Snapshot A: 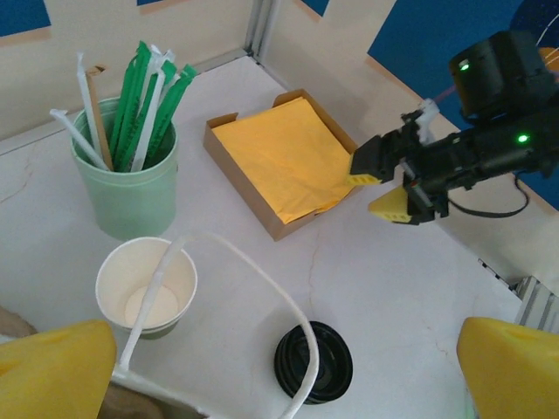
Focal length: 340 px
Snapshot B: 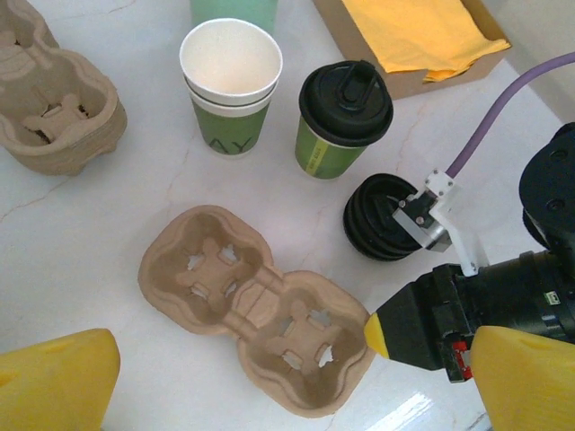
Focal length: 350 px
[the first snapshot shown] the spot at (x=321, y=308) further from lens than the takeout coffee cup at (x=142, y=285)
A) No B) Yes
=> B) Yes
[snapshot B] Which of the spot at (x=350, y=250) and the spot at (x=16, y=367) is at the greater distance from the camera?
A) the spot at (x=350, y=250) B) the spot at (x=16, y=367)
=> A) the spot at (x=350, y=250)
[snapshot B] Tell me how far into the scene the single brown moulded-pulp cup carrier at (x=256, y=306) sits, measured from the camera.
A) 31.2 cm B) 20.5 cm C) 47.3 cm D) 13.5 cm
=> A) 31.2 cm
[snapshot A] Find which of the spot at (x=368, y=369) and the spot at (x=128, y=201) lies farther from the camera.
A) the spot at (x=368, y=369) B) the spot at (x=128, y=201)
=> A) the spot at (x=368, y=369)
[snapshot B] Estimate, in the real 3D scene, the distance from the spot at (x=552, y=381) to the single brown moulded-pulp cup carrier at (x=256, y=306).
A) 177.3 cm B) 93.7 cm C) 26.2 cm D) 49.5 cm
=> C) 26.2 cm
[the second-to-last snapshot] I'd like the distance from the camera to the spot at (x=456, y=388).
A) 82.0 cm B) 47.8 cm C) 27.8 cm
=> B) 47.8 cm
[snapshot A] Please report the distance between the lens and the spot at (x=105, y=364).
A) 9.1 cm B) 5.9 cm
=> A) 9.1 cm
